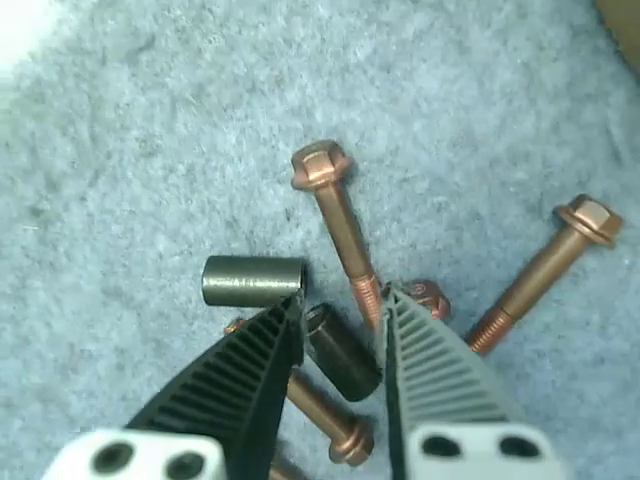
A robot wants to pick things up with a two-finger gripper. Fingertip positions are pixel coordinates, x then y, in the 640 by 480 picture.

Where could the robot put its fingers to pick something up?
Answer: [[497, 240], [587, 291]]

